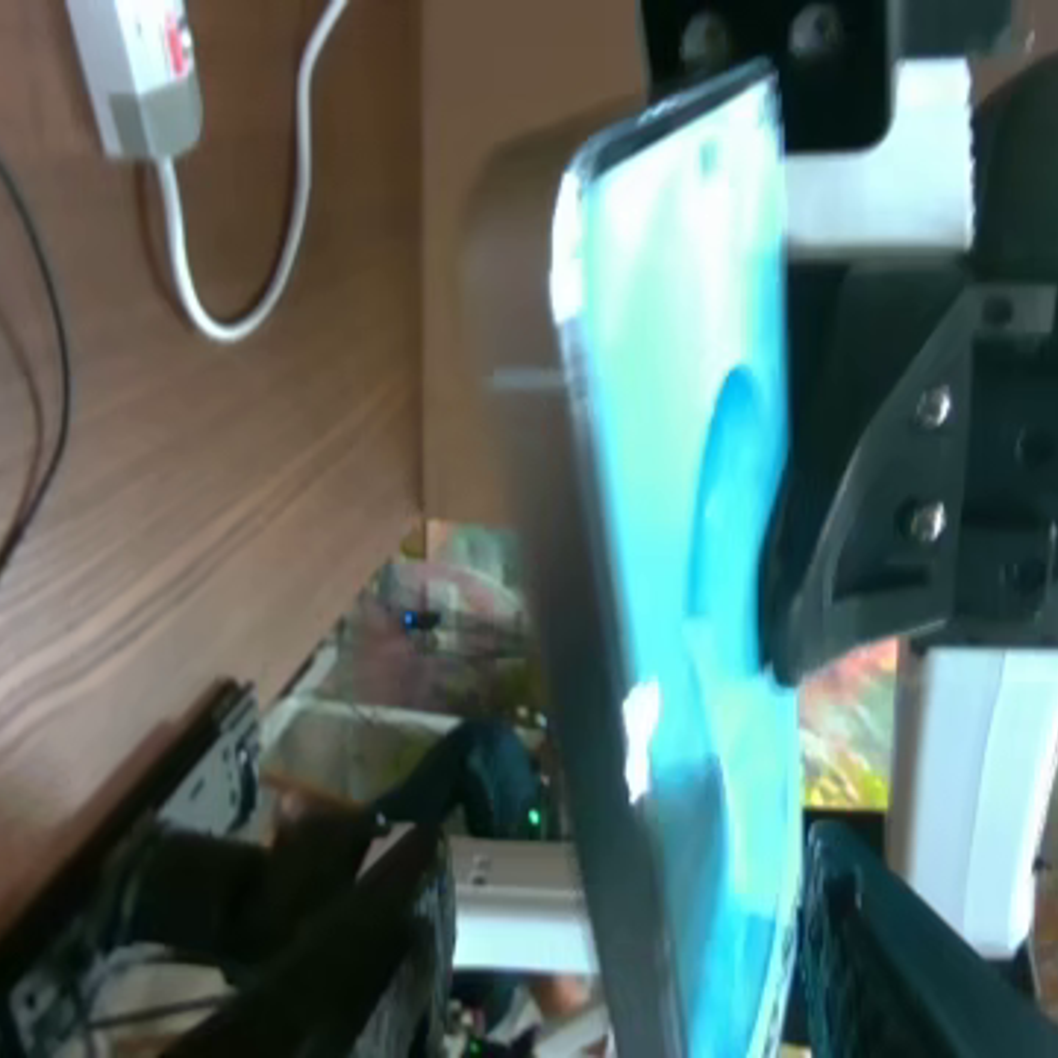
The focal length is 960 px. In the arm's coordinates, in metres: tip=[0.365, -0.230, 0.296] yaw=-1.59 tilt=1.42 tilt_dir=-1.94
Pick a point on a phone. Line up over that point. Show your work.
Phone: pixel (624, 236)
Where the gripper would land: (627, 868)
Gap right in the image ≈ 0.023 m
Gap up in the image ≈ 0.055 m
Image right, in the arm's axes = (cos(yaw), sin(yaw)) = (cos(-1.59), sin(-1.59)) = (-0.019, -1.000)
Image up, in the arm's axes = (-sin(yaw), cos(yaw)) = (1.000, -0.019)
Move = gap right · image right + gap up · image up = 0.023 · (-0.019, -1.000) + 0.055 · (1.000, -0.019) = (0.055, -0.024) m
Goal = tip + move = (0.365, -0.230) + (0.055, -0.024) = (0.420, -0.254) m
Length of the move = √(0.055² + (-0.024)²) = 0.060 m
Lined up already (within 0.02 m)? 0.060 ≥ 0.02, so no
